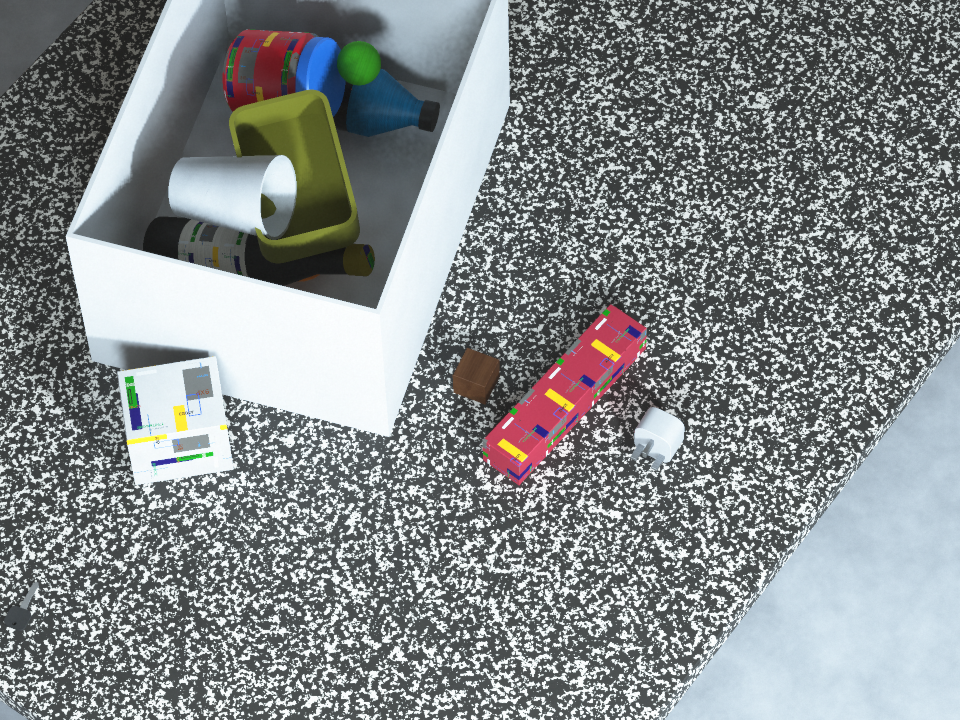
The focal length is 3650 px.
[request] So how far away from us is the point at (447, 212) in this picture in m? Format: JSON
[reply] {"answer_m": 3.47}
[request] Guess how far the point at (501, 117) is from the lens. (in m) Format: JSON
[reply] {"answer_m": 3.63}
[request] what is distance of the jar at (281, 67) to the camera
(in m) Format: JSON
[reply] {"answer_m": 3.49}
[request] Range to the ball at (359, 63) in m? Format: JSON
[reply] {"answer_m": 3.51}
